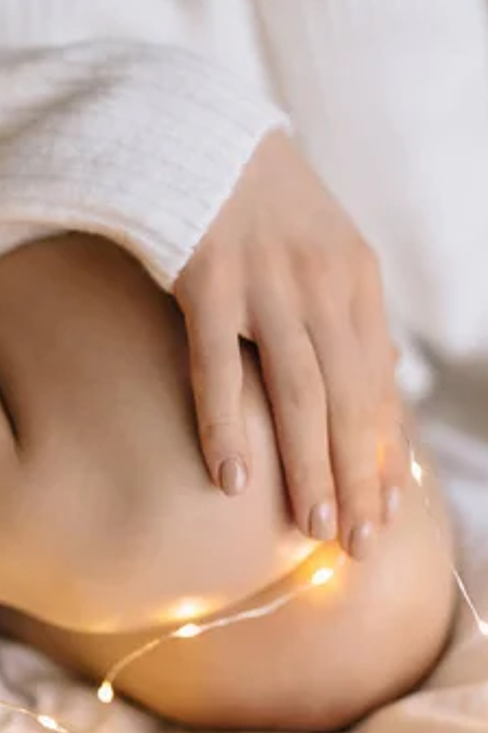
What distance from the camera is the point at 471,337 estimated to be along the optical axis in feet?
3.26

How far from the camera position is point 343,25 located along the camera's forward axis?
2.92 feet

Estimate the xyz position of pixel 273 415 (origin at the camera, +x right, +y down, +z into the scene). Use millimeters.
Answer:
(14, 24, 667)

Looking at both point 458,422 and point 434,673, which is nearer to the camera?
point 434,673

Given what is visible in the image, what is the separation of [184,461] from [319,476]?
0.21ft

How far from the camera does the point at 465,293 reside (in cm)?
97

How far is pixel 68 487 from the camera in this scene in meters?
0.65

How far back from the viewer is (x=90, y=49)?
2.34 ft

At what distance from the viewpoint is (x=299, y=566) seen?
69cm

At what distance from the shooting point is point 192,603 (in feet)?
2.19

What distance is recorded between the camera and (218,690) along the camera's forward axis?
27.0 inches

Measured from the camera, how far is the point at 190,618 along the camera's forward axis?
683 mm

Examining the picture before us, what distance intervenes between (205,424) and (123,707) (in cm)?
17

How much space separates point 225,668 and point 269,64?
17.4 inches

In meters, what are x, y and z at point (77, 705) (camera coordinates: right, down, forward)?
(-0.08, 0.17, 0.71)

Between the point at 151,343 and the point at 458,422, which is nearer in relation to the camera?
the point at 151,343

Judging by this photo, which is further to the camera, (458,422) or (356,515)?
(458,422)

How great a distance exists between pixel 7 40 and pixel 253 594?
0.39m

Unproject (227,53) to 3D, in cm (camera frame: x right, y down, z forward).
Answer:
(-1, -21, 91)

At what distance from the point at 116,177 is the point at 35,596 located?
21 cm

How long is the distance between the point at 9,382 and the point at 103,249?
8 cm
